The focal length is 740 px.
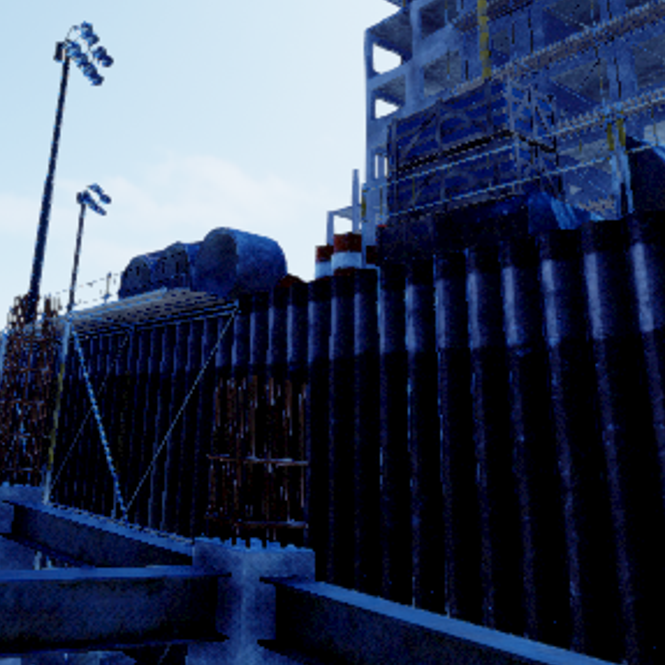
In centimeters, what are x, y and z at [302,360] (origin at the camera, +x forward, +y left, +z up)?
(1200, 56, -35)

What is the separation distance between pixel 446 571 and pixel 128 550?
167 inches

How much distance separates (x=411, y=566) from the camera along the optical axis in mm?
10123

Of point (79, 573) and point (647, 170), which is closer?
point (79, 573)

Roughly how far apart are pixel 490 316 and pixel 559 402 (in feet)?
4.34

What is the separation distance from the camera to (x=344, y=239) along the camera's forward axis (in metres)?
12.4

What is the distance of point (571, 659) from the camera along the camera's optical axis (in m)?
3.86

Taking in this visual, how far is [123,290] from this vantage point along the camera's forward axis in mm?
18063

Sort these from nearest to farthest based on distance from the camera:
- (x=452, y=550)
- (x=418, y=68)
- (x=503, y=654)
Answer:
(x=503, y=654) → (x=452, y=550) → (x=418, y=68)

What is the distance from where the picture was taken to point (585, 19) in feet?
132

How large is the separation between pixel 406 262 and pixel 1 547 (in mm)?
6208

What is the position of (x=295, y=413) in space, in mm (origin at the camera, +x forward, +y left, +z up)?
(11894, 670, -1144)

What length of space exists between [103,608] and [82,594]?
17cm

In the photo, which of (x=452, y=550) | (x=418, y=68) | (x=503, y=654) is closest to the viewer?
(x=503, y=654)

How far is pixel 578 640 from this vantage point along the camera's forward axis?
8.39 meters

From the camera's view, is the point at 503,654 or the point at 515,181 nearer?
the point at 503,654

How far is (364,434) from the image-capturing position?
35.3ft

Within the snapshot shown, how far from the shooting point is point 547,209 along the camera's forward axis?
408 inches

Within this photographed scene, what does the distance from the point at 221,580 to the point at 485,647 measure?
196 centimetres

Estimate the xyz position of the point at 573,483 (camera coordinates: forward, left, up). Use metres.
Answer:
(8.55, -2.32, -1.40)

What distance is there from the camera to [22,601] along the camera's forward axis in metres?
4.37

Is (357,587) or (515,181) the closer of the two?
(515,181)

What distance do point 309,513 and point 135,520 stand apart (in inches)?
202
